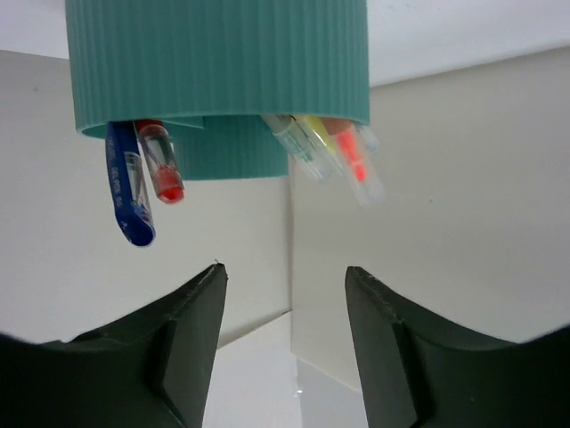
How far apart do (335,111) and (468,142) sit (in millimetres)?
391

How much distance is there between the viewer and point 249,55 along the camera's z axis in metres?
0.116

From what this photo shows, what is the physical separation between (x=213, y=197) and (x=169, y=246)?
11.0cm

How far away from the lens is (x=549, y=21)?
0.994 ft

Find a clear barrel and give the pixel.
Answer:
(298, 151)

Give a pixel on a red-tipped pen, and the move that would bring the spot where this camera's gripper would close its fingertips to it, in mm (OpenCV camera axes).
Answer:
[163,174], offset (-39, -33, -34)

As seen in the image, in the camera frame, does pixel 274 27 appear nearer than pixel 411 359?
No

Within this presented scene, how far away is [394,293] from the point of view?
101mm

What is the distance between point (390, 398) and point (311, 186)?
602 mm

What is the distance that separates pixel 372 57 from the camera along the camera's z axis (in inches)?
15.97

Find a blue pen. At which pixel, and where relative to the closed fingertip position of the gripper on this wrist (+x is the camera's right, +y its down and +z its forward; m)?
(129, 192), offset (-0.049, -0.027, -0.038)

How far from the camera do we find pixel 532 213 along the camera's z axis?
404 millimetres

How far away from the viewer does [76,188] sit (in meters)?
0.473

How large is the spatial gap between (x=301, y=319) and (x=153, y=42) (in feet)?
2.264

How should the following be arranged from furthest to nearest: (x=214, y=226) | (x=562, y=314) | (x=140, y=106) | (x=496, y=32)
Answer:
(x=214, y=226) > (x=562, y=314) > (x=496, y=32) > (x=140, y=106)

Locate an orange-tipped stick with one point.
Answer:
(356,160)

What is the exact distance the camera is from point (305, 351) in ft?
2.425

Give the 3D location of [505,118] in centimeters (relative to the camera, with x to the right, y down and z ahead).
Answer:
(26.7, -11.3, 41.4)

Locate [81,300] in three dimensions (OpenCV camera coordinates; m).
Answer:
(-0.285, 0.124, 0.494)

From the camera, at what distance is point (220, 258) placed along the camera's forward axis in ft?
2.069

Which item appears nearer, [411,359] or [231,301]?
[411,359]
